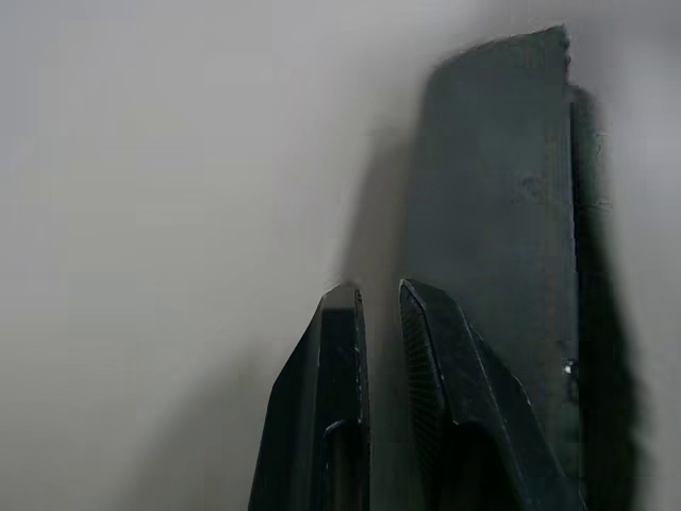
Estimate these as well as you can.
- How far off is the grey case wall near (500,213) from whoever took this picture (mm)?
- 106 millimetres
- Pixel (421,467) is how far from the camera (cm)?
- 7.1 centimetres
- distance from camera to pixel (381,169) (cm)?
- 15.5 centimetres
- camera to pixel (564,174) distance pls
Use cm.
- 10.1 centimetres
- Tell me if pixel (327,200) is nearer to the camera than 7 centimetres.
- No
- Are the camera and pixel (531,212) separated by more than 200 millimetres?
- No
